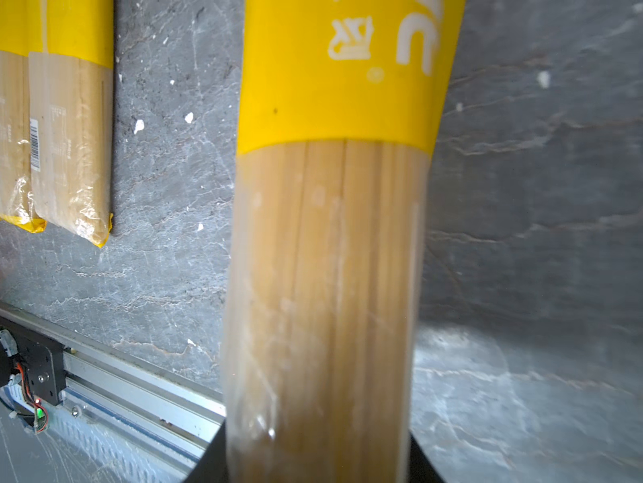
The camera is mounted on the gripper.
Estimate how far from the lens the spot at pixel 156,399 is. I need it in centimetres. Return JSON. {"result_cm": 24.6}
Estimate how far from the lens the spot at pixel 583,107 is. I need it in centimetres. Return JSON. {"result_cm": 11.5}
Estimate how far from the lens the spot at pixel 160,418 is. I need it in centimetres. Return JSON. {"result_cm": 24.8}
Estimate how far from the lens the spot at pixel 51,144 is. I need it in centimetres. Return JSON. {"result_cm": 20.4}
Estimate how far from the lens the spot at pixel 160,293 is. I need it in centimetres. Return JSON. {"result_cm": 22.3}
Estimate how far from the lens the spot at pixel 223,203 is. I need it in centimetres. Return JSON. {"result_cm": 18.7}
